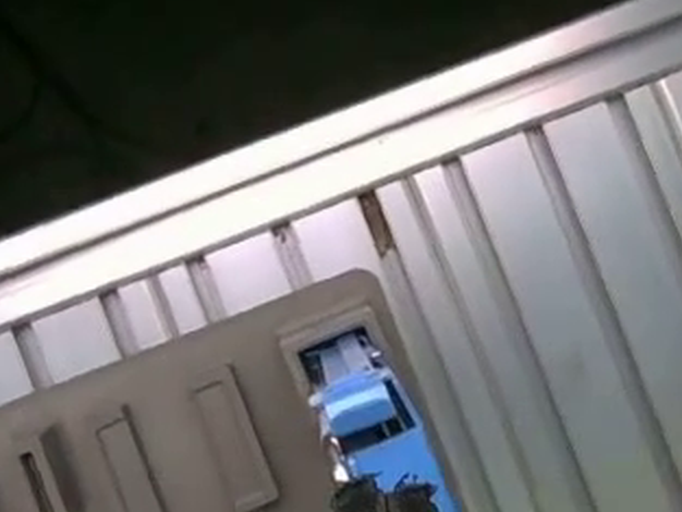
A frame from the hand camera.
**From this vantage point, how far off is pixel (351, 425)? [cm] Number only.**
21.4

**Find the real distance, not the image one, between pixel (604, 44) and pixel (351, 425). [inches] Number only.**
9.6

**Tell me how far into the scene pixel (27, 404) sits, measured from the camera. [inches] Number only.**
14.3

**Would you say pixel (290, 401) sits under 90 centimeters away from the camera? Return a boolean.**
True

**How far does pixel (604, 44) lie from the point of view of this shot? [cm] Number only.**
38.1

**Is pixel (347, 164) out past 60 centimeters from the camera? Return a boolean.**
False

